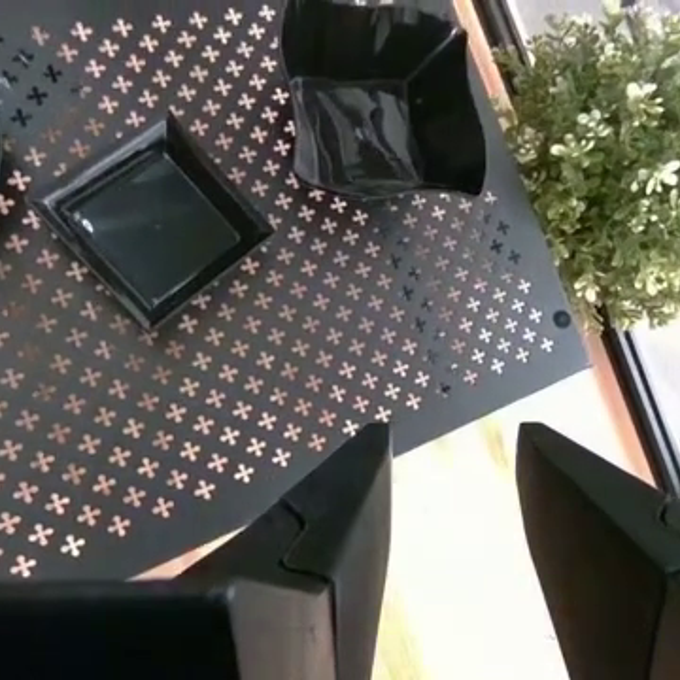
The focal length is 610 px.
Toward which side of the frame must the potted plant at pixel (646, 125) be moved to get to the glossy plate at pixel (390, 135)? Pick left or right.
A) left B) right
A
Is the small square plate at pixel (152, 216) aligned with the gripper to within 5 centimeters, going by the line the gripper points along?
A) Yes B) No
B
